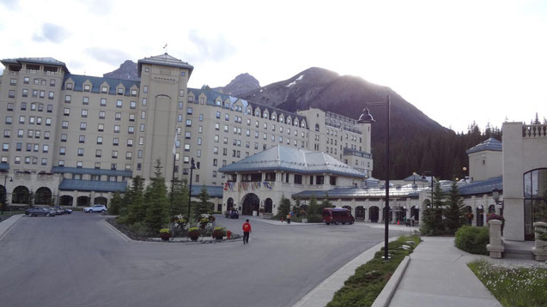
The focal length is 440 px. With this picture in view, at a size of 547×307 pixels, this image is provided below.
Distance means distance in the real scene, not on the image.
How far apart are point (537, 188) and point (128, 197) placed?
4913cm

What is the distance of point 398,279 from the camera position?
45.9 feet

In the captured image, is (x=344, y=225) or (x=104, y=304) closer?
(x=104, y=304)

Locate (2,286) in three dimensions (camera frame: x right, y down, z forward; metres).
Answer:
(-8.19, 4.03, 13.31)

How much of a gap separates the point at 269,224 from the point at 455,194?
23.6m

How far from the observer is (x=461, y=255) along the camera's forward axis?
21380mm

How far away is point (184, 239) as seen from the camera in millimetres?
30734

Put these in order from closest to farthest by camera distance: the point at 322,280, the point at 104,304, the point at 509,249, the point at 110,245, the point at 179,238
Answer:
the point at 104,304, the point at 322,280, the point at 509,249, the point at 110,245, the point at 179,238

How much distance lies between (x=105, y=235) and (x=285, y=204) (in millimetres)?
36508

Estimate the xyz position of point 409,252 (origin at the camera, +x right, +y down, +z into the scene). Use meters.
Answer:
(6.88, 5.03, 22.07)

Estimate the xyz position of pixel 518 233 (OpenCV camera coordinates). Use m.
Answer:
(14.00, 4.59, 24.80)

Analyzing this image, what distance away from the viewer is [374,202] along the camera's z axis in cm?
6466

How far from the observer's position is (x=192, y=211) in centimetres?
5300

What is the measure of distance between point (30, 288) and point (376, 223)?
5466cm

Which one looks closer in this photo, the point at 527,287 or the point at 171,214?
the point at 527,287

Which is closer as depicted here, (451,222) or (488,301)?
(488,301)

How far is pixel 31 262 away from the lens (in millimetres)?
18351

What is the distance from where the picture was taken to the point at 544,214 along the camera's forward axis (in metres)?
11.8

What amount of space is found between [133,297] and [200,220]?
860 inches

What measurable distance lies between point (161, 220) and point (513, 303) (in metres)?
26.6

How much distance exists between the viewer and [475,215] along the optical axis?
43.6m

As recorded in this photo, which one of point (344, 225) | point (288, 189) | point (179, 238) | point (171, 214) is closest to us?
point (179, 238)

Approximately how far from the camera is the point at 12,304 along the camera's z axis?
36.1 ft
